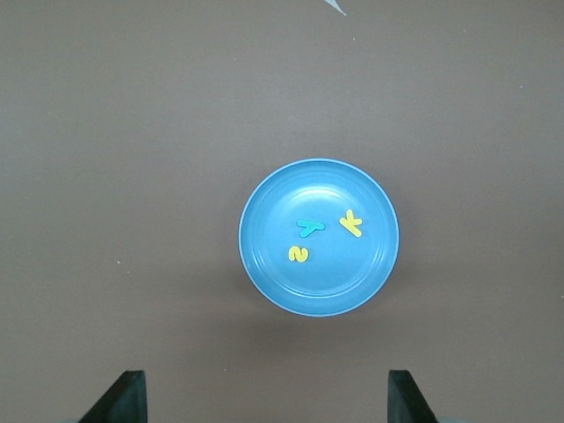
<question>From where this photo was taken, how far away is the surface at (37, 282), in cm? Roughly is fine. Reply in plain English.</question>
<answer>The surface at (37, 282) is at a depth of 55cm.</answer>
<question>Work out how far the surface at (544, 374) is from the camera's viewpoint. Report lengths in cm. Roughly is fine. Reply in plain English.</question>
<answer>The surface at (544, 374) sits 53cm from the camera.</answer>
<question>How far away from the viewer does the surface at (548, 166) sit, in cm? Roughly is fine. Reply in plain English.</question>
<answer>From where the picture was taken, the surface at (548, 166) is about 51cm away.</answer>
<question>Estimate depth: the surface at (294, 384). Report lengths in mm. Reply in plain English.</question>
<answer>The range from the camera to the surface at (294, 384) is 545mm.</answer>
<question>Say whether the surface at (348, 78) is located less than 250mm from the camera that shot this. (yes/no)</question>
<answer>no</answer>
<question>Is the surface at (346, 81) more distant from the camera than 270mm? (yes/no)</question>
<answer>yes</answer>
